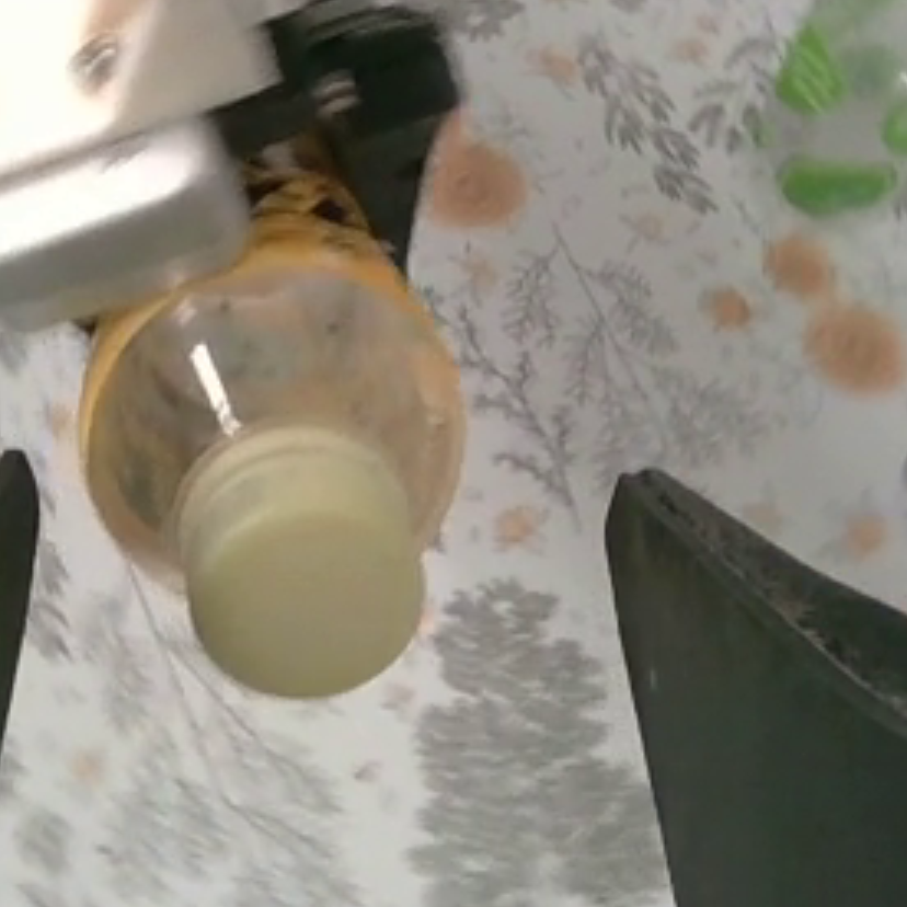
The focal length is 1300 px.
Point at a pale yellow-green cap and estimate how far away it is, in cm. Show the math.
Location: (303, 563)
Edges: (266, 425), (333, 696)
Apparent size = sqrt((333 - 266)^2 + (696 - 425)^2) = 279 px
Real size ≈ 3.6 cm
Depth = focal length * real size / apparent size = 1300 * 3.6 / 279 = 16.8 cm
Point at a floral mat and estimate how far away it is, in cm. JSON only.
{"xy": [691, 317], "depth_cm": 53.1}
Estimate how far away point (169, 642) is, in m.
0.467
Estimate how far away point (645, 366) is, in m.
0.520
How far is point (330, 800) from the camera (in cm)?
44.2
